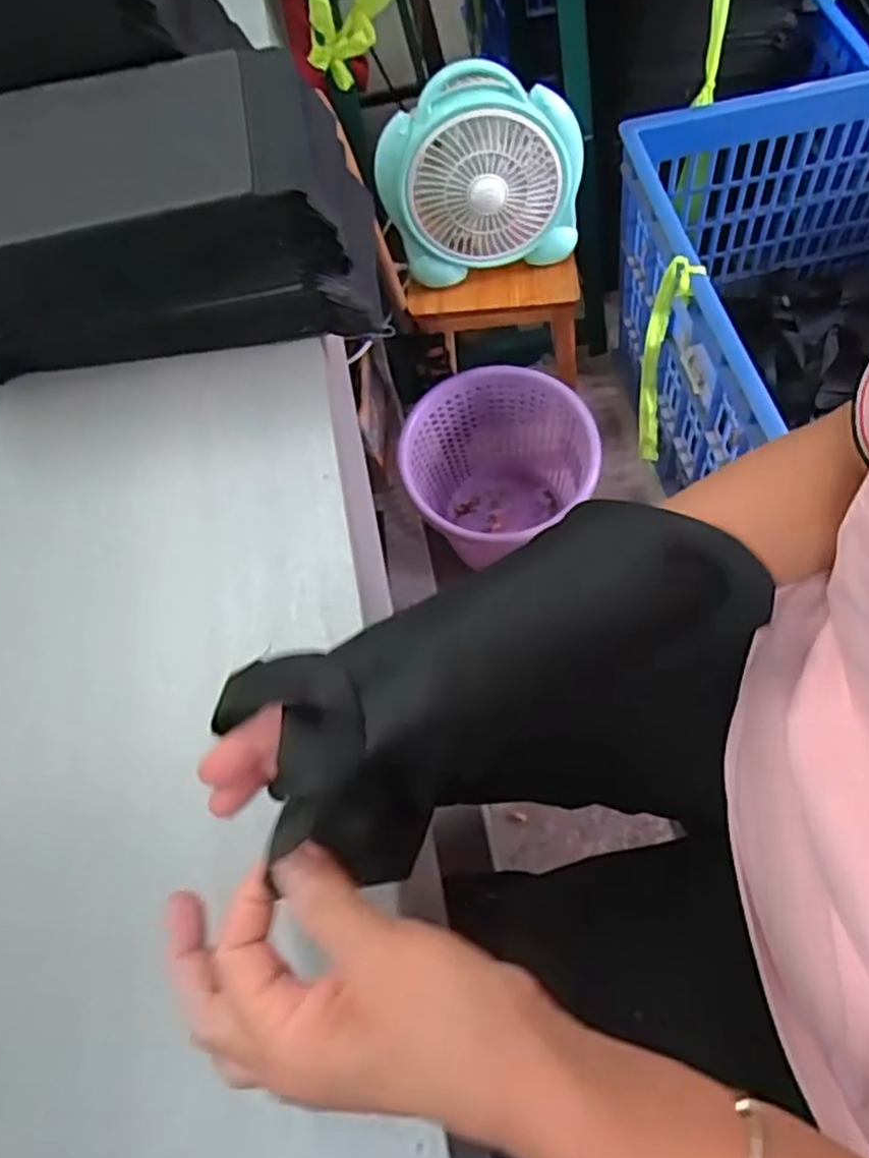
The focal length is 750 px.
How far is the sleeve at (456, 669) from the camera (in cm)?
35.2
